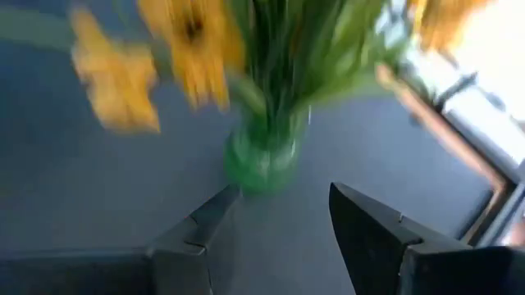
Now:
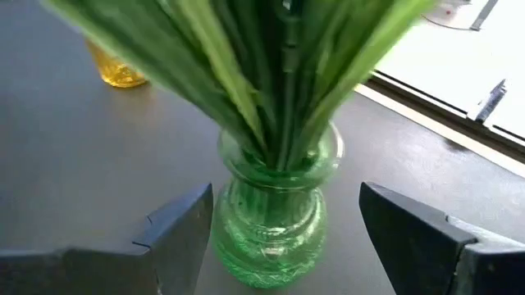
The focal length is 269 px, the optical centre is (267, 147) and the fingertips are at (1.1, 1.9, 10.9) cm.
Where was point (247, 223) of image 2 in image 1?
[247, 149]
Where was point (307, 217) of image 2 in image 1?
[286, 149]
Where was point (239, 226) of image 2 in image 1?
[242, 151]
